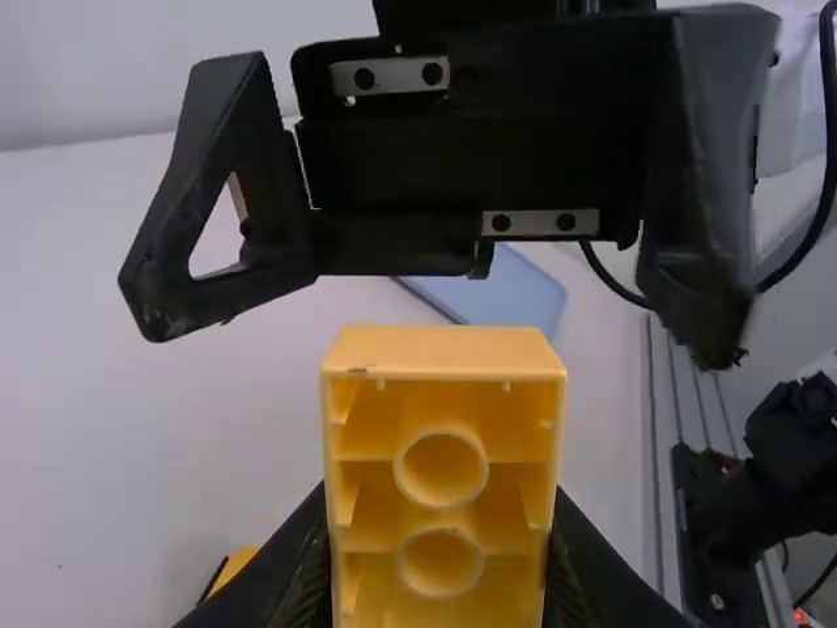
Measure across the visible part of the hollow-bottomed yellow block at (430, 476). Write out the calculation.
Physical size ≈ 3.3 cm
Edge pixels: (326, 476), (557, 476)
Size in the image = 557 − 326 = 231 px
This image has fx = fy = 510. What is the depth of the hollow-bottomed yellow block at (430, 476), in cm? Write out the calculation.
Distance from the camera = focal length × physical size / size in the image = 510 × 3.3 / 231 = 7.3 cm
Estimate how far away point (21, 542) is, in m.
0.248
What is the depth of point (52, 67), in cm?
46.5
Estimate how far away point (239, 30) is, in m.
0.633
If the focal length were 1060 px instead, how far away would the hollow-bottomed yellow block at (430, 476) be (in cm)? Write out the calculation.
Distance from the camera = focal length × physical size / size in the image = 1060 × 3.3 / 231 = 15.1 cm
